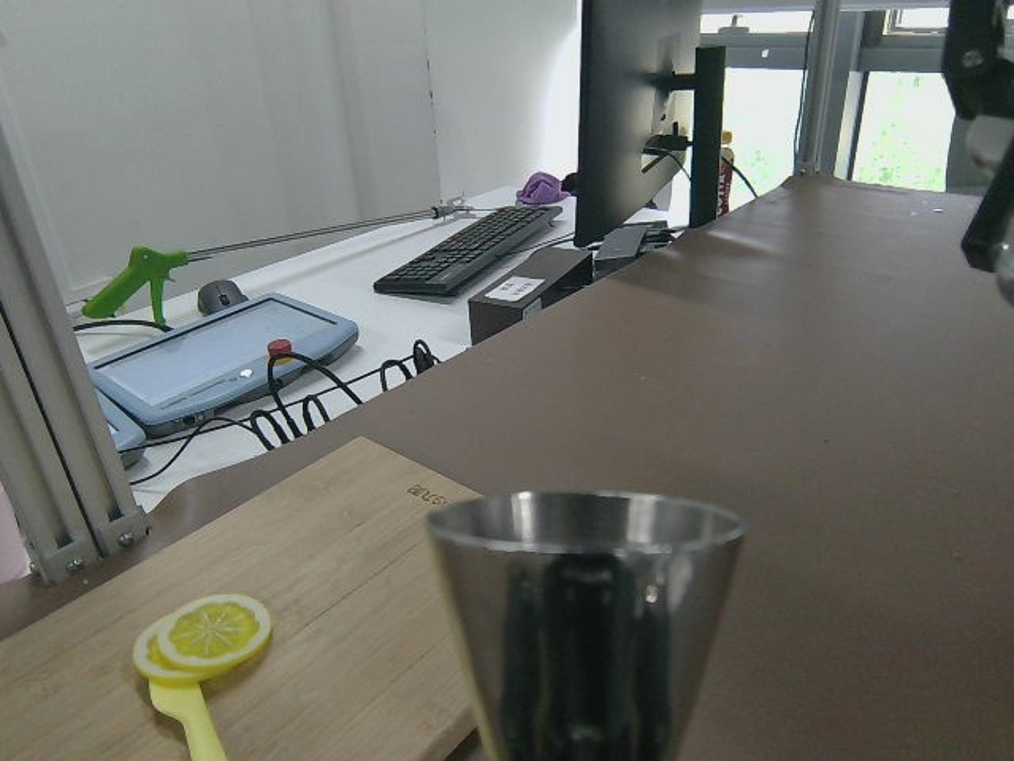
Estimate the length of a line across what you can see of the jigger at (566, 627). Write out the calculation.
Physical span ≈ 5.0 cm
Edges: (452, 627), (715, 627)
Span in the image = 715 - 452 = 263 px
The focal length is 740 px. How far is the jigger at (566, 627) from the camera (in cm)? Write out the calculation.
Distance from the camera = focal length * physical span / span in the image = 740 * 5.0 / 263 = 14.1 cm
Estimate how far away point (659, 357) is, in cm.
70.8
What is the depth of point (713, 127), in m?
1.024
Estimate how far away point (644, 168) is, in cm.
103.3
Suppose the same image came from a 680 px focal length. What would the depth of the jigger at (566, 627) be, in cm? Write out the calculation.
Distance from the camera = focal length * physical span / span in the image = 680 * 5.0 / 263 = 12.9 cm
